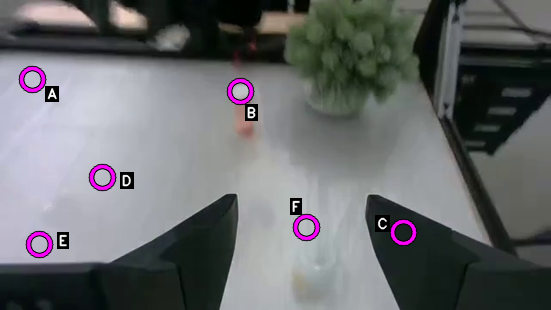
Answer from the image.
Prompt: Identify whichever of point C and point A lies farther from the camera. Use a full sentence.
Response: For point C versus point A, the deeper object is point A.

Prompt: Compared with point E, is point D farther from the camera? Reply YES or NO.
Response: YES

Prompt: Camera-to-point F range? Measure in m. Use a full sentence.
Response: The camera's distance to point F comes out to 0.283 meters.

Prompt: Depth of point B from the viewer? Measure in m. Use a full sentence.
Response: The range from the camera to point B is 0.323 meters.

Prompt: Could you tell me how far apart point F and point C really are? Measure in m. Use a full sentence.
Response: The actual distance between point F and point C is close to 0.210 meters.

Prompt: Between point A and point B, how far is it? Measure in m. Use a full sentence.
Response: A string stretched from point B to point A would measure 0.354 meters.

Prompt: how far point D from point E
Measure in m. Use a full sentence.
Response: The distance from point D to point E is 0.084 meters.

